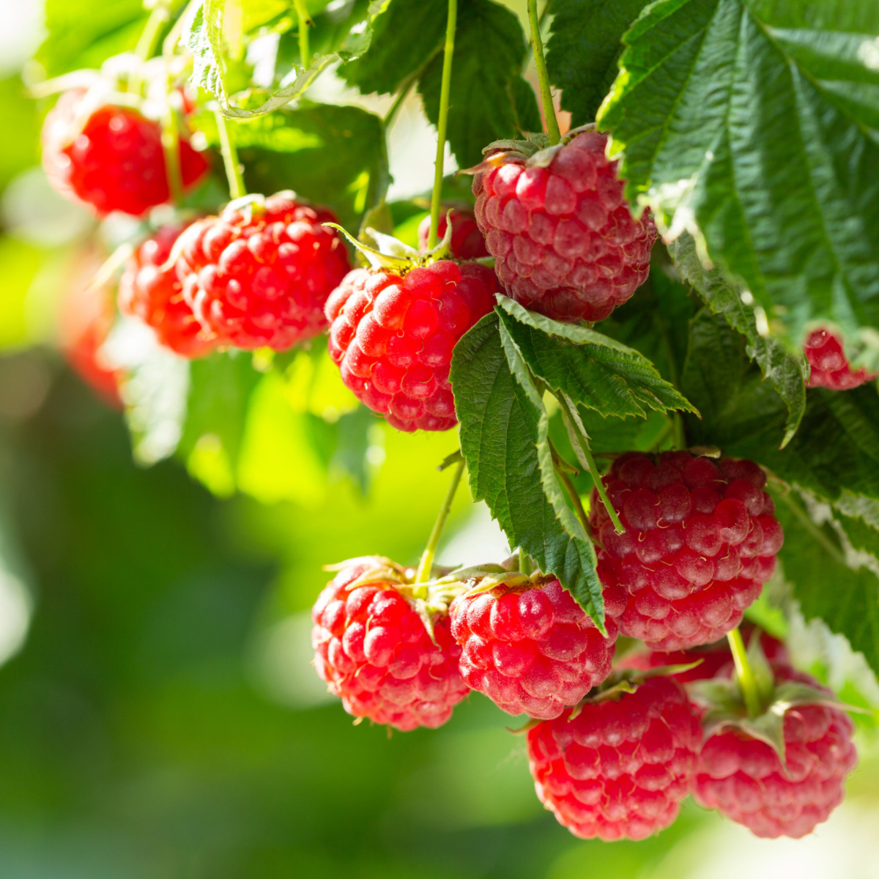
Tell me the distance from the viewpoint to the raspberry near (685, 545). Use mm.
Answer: Maybe 168 millimeters.
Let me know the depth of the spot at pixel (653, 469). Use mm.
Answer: Close to 171 millimeters.
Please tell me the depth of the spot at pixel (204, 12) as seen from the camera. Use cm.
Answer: Looks like 15.8 centimeters.
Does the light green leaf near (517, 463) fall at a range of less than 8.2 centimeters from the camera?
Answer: no
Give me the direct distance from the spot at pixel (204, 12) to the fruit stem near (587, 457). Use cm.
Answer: Straight line: 6.3 centimeters.
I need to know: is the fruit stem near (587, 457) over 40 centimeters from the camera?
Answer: no
